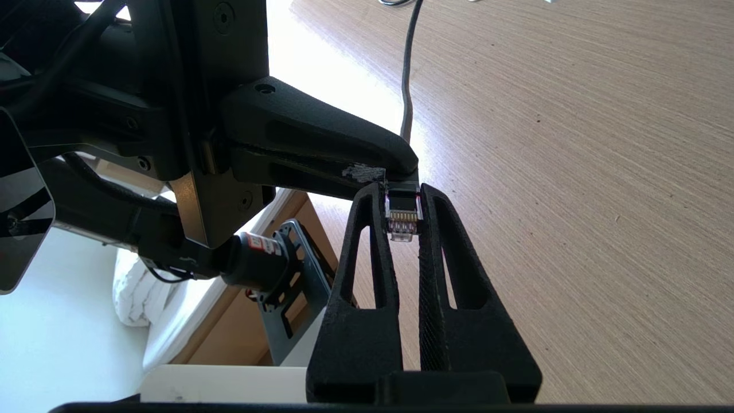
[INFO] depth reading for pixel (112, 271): 206.4 cm
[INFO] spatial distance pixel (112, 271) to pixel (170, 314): 60.4 cm
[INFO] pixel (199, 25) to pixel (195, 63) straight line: 1.3 cm
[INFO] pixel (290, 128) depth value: 13.6 cm
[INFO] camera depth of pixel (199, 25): 12.6 cm
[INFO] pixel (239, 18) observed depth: 13.9 cm
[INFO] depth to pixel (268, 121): 13.7 cm
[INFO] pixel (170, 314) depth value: 174.4 cm
